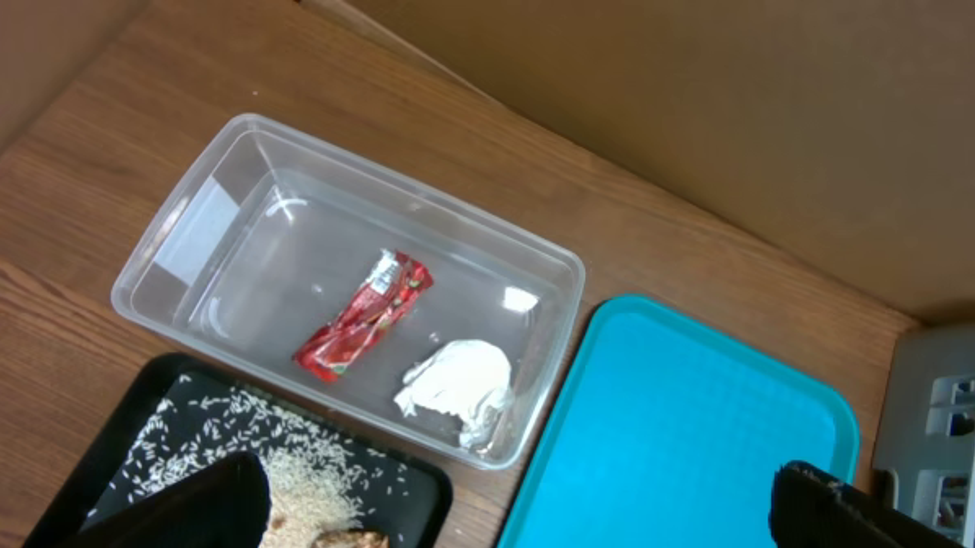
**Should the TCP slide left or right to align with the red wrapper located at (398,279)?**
left

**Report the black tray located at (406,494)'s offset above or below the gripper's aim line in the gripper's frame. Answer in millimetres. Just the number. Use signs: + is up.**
-287

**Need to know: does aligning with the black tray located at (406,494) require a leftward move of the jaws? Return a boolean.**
true

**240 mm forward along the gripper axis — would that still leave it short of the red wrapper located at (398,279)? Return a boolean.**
true

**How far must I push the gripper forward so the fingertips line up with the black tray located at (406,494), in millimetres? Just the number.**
266

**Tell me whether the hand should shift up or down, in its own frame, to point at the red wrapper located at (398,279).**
down

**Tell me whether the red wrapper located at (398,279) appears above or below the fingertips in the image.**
above

